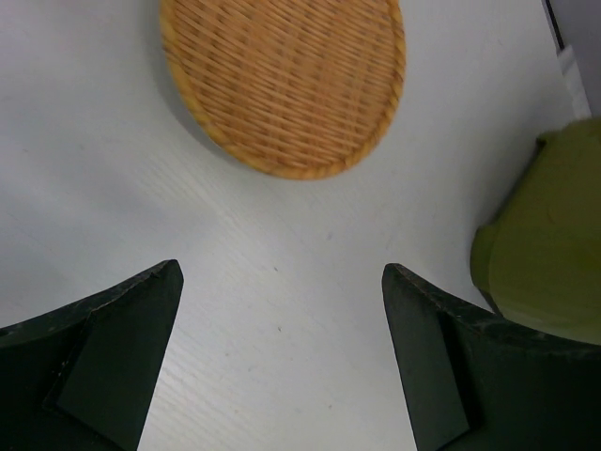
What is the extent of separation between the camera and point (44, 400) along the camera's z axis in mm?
71

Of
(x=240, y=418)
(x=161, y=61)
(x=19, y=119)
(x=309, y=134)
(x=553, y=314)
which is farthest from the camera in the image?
(x=553, y=314)

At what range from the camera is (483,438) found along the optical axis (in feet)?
0.243

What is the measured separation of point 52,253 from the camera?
0.659ft

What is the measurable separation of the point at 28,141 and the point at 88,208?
4.4 centimetres

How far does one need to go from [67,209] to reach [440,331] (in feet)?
0.654

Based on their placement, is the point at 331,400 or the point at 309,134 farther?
the point at 331,400

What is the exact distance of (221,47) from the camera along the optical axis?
8.43 inches

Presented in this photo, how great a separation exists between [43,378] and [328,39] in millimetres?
254

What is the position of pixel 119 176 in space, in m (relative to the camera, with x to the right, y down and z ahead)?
(-0.101, -0.031, 0.212)

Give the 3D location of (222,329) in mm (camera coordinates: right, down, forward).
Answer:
(-50, 70, 256)

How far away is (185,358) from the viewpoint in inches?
9.67

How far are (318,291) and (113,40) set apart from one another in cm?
21.5

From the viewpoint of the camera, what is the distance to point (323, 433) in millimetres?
314

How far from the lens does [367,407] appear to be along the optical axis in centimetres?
33.6

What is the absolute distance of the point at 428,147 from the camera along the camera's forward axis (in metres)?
0.333

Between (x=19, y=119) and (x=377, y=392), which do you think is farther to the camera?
(x=377, y=392)

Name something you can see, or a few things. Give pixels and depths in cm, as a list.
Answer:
- orange woven plate (283, 76): 24.0 cm
- bin (549, 236): 31.6 cm
